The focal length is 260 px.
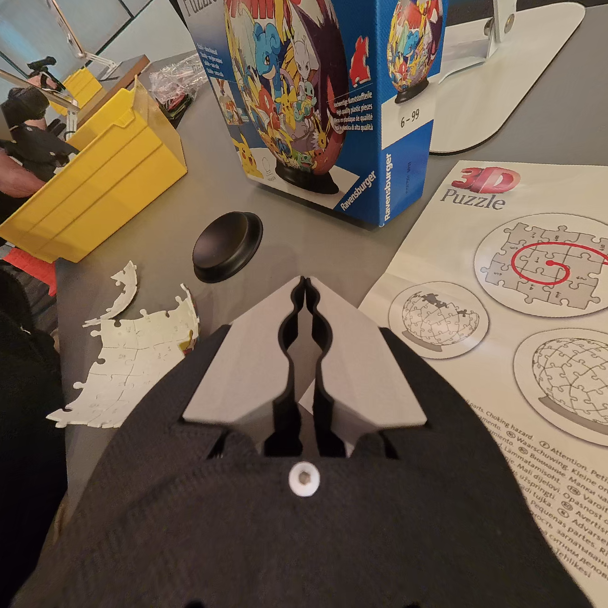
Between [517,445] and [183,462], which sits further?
[517,445]

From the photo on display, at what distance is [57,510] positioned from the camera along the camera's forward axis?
0.23 meters

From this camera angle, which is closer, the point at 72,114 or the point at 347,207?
the point at 347,207

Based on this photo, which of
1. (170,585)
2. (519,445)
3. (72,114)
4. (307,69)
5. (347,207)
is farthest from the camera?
(72,114)

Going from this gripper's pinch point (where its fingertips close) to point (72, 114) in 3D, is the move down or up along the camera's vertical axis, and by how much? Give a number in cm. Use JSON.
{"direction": "up", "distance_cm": 75.6}

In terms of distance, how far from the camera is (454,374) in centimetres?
13.1

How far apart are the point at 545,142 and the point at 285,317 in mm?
209

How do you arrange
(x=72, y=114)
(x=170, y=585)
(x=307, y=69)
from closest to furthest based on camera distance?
1. (x=170, y=585)
2. (x=307, y=69)
3. (x=72, y=114)

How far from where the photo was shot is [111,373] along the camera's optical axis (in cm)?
22.2

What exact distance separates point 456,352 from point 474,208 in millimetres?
99

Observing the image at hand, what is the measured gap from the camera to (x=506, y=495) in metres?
0.05

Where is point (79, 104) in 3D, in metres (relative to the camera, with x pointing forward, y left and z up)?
(1.515, 1.334, 1.186)

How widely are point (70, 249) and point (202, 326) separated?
0.37 metres

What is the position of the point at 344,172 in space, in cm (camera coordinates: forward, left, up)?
(17.2, -2.7, 8.9)

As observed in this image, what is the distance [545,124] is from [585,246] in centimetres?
10.2

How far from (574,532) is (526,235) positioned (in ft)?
0.45

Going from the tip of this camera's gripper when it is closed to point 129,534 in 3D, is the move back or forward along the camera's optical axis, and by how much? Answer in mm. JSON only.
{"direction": "back", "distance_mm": 110}

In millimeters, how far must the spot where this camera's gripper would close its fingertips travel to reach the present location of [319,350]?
52

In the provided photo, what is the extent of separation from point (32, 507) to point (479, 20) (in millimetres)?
596

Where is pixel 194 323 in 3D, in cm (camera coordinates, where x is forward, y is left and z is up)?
(21.0, 9.0, -1.6)

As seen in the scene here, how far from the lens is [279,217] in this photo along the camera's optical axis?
10.15 inches

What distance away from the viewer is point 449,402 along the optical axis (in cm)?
6.9

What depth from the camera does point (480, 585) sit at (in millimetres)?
38

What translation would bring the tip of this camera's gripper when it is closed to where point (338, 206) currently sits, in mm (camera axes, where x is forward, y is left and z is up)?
(47, -26, 61)

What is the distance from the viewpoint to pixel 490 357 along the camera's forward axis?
127 millimetres

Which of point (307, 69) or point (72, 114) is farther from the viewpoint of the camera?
point (72, 114)

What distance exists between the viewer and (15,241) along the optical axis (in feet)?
1.27
